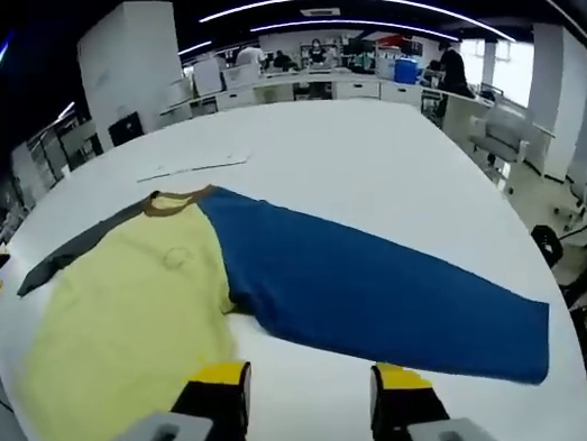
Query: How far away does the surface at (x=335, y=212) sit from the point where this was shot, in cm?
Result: ~26.8 cm
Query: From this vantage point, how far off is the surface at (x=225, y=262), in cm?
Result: ~21.5 cm
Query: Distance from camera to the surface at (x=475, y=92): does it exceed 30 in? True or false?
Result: true
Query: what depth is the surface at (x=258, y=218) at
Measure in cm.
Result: ~26.6 cm
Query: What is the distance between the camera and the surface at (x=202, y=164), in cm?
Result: ~44.4 cm
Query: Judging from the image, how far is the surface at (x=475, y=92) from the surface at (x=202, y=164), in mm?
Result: ~2664 mm
